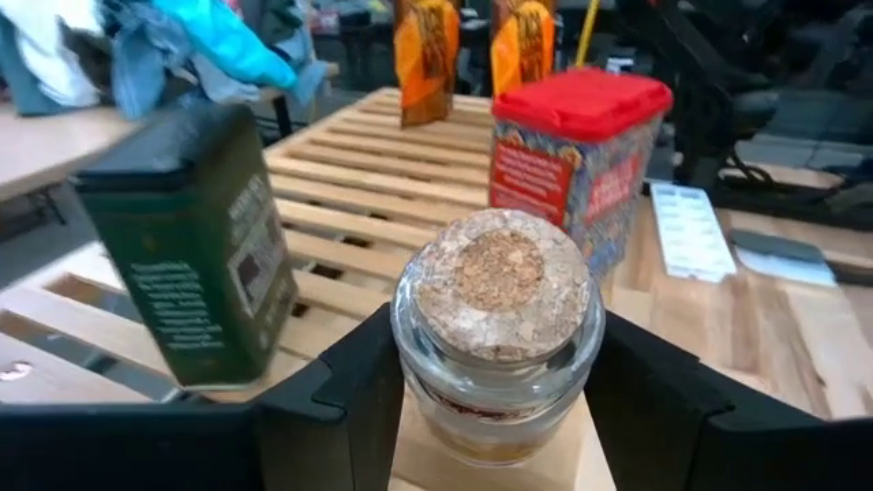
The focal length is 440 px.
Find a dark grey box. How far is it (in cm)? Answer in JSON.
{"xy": [191, 246], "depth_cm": 11.7}
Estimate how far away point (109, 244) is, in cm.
11.4
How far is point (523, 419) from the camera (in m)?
0.09
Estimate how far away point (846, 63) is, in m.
0.34
